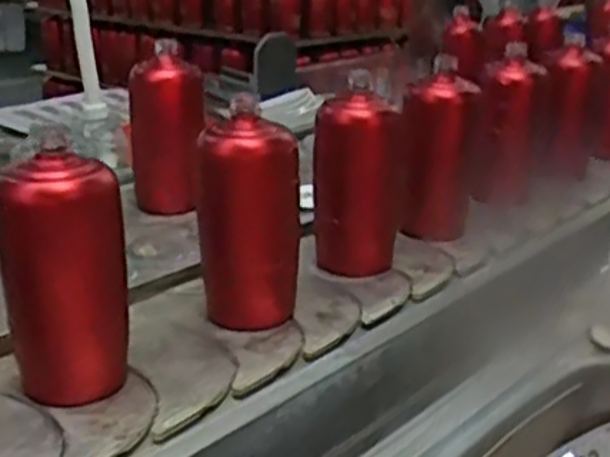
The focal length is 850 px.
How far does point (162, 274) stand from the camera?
2.551 feet

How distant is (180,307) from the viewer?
0.730 metres

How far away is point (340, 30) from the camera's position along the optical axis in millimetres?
2068

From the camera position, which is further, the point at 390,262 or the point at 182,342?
the point at 390,262

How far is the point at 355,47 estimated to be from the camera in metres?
2.120

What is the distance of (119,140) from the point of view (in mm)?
1085

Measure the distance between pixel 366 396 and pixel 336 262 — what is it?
0.573ft

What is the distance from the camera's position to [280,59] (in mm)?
1483

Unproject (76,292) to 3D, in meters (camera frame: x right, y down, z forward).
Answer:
(-0.154, 0.043, 0.577)

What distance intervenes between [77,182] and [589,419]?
0.461m

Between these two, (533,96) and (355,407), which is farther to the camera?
(533,96)

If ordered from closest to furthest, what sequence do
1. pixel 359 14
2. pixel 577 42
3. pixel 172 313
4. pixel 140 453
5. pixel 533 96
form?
1. pixel 140 453
2. pixel 172 313
3. pixel 533 96
4. pixel 577 42
5. pixel 359 14

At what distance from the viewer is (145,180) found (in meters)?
0.964

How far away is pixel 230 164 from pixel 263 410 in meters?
0.191

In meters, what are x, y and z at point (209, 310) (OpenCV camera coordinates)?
(-0.081, 0.069, 0.720)

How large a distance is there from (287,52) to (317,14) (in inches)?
23.12

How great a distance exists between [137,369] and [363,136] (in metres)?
0.289

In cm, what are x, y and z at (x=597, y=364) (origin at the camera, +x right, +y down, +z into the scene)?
(25.0, 11.6, 72.5)

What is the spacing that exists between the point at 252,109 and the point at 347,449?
27.2 centimetres

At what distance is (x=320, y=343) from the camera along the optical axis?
683mm

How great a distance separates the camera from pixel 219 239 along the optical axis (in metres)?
0.689

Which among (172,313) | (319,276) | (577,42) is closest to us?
(172,313)

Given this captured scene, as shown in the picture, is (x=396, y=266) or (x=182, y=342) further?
(x=396, y=266)
